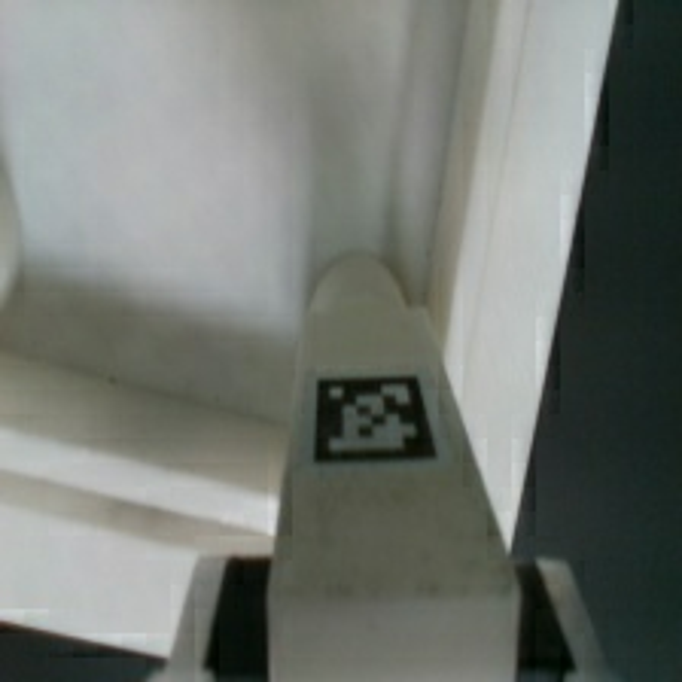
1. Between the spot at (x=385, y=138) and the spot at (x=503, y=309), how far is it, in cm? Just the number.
4.5
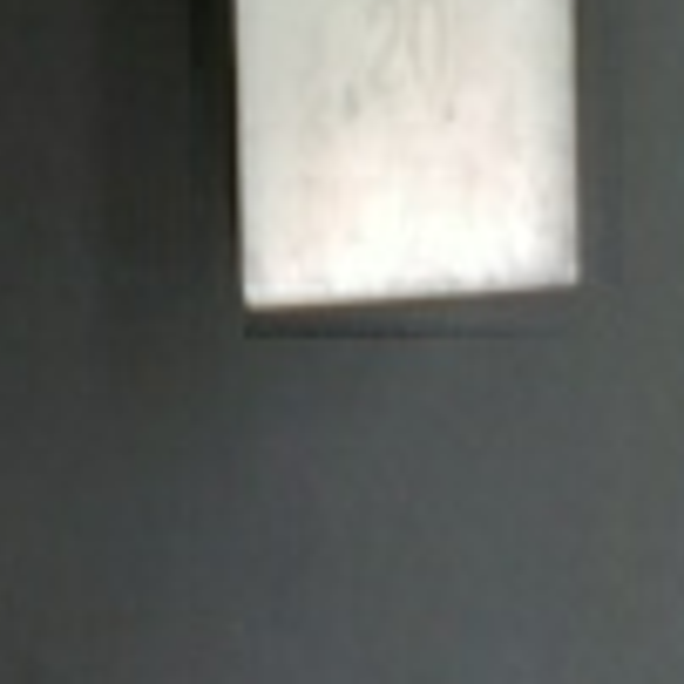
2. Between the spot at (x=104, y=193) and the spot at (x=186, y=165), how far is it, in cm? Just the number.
1.0
